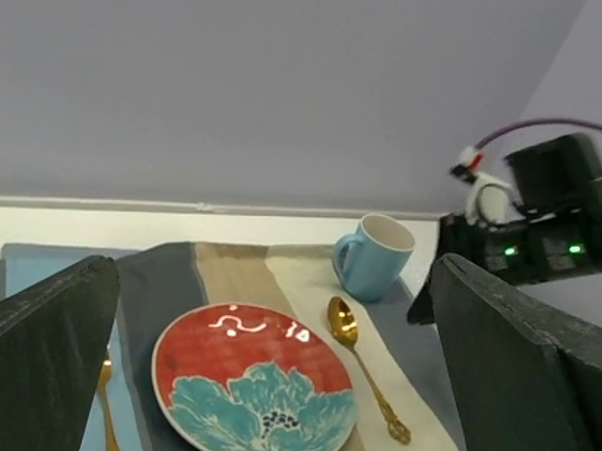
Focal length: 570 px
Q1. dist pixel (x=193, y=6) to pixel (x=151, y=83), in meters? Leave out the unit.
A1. 0.113

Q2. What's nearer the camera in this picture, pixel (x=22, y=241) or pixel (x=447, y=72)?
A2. pixel (x=22, y=241)

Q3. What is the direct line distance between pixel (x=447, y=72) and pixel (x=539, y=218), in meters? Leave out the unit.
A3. 0.467

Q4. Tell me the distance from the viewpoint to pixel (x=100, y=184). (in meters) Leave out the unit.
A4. 0.790

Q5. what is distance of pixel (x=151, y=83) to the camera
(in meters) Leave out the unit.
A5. 0.726

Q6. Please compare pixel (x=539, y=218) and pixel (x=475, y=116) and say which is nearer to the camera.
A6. pixel (x=539, y=218)

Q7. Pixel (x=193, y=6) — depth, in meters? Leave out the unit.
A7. 0.685

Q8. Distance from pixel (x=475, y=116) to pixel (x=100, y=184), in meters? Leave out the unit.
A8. 0.636

